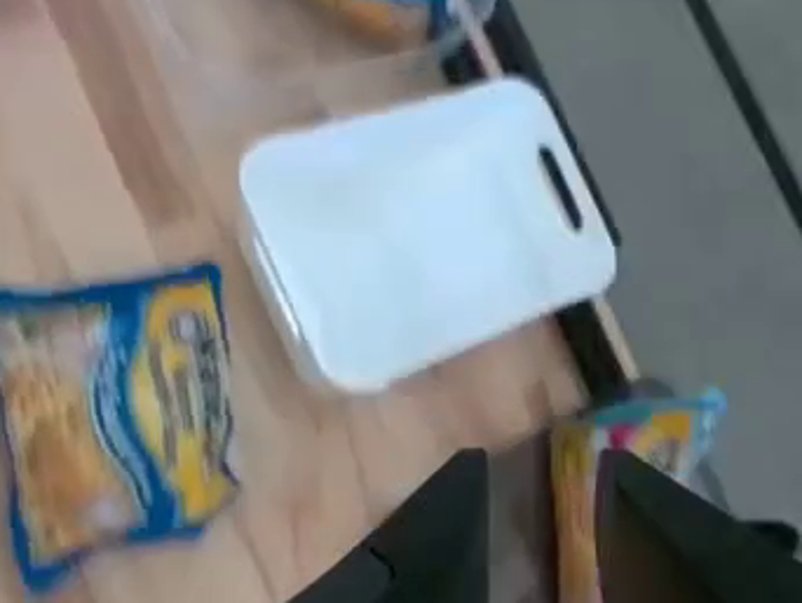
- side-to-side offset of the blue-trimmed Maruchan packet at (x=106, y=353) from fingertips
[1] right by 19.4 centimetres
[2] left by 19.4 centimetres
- 2
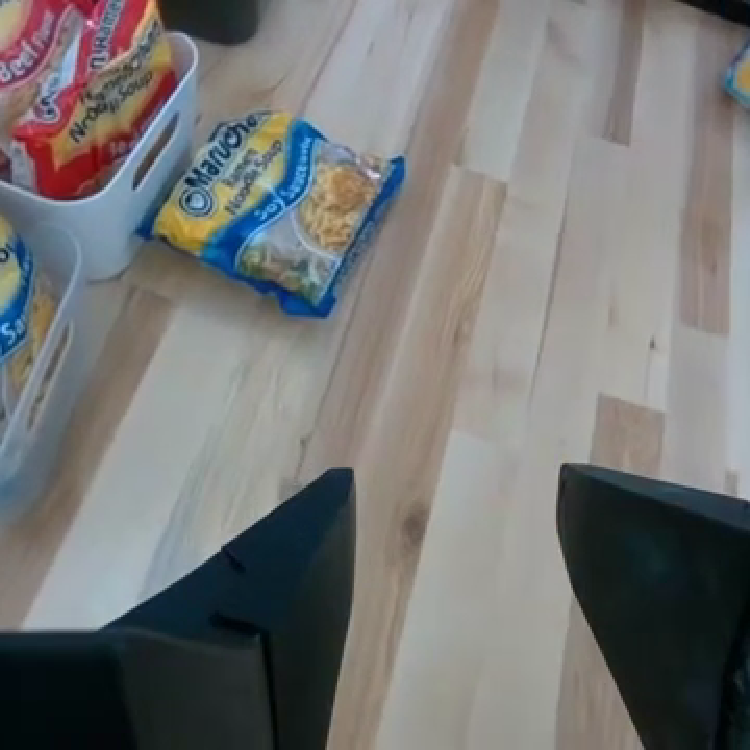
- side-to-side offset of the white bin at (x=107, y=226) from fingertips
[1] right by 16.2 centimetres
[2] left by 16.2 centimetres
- 2
